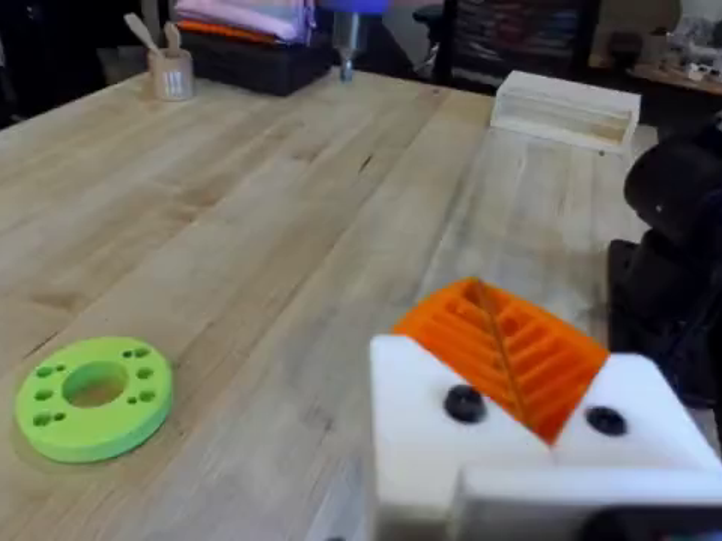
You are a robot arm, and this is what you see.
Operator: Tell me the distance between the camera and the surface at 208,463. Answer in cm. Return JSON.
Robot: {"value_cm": 31.5}
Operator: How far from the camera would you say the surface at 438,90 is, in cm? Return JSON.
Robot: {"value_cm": 90.0}
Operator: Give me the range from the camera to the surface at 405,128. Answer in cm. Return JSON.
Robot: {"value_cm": 76.1}
